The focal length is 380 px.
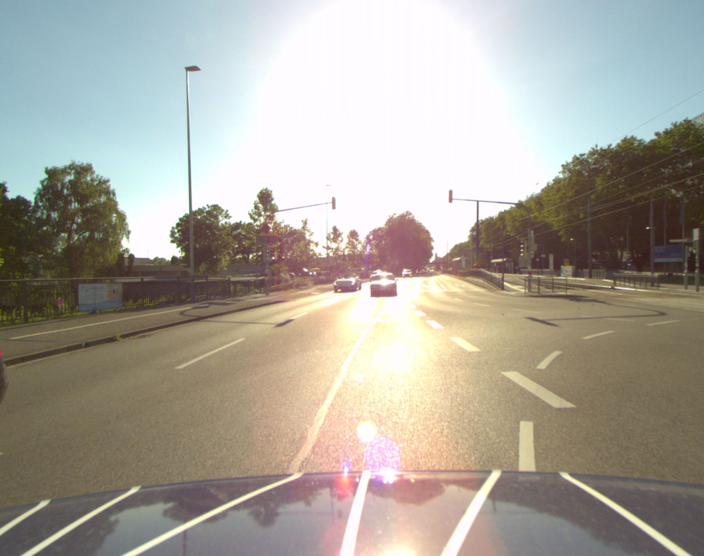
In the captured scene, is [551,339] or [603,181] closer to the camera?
[551,339]

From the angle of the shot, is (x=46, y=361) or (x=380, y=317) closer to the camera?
(x=46, y=361)

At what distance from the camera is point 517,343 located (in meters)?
8.37

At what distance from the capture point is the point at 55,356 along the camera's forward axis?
819cm

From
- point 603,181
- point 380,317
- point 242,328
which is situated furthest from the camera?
point 603,181

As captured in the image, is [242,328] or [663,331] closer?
[663,331]

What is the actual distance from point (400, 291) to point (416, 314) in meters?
14.6

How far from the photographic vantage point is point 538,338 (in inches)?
358

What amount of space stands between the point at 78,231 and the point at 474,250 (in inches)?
1778

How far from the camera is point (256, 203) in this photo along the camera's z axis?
3332cm

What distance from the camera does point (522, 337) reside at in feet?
30.0

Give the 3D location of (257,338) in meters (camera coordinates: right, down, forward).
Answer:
(-2.44, 1.58, 10.14)

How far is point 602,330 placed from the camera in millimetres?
9887

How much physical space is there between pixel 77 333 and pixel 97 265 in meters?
39.8

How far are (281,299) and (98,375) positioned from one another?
55.7ft

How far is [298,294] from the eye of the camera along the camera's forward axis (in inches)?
1108

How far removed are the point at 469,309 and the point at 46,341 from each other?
1386 centimetres

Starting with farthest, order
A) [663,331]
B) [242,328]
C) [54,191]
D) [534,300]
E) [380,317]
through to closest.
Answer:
[54,191] → [534,300] → [380,317] → [242,328] → [663,331]

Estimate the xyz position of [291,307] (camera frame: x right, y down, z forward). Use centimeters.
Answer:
(-289, 144, 1860)

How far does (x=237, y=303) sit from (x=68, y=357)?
11244mm

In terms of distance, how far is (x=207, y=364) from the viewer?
7.41m

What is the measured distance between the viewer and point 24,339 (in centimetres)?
998

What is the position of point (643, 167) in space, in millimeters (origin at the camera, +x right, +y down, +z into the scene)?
(38089, -14329, 48704)
